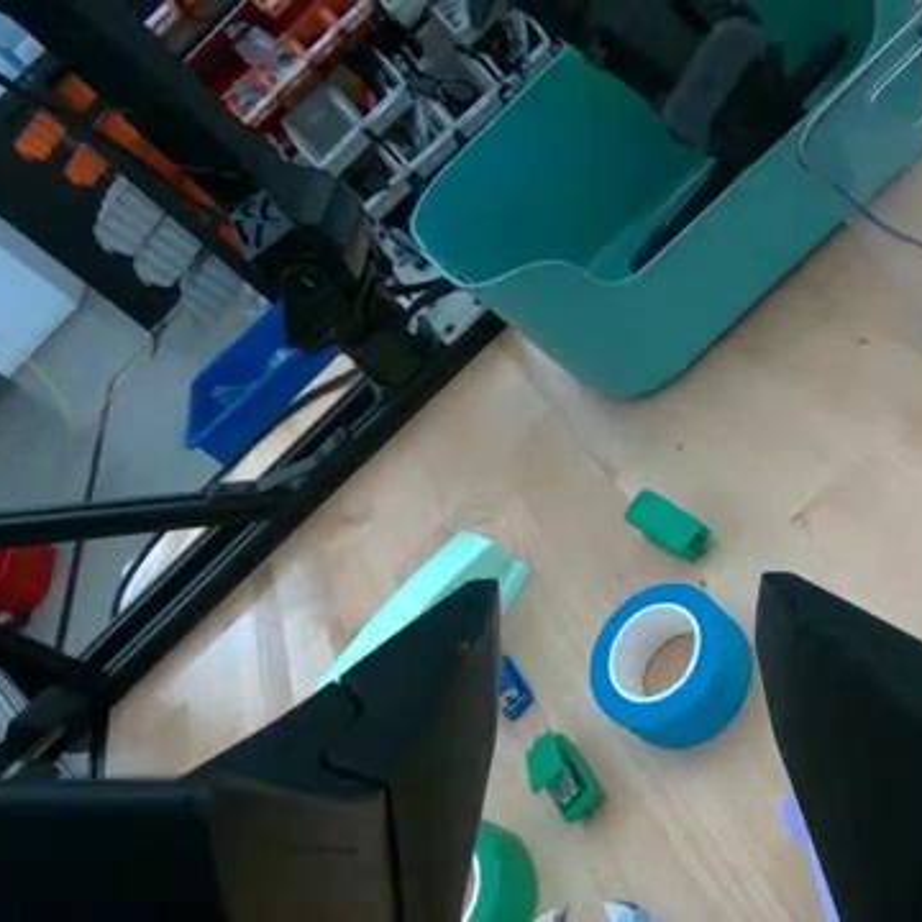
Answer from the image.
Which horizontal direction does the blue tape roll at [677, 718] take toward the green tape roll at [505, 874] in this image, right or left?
left
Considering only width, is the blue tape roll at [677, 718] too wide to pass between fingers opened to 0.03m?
yep
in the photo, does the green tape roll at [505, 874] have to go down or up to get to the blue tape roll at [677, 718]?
up
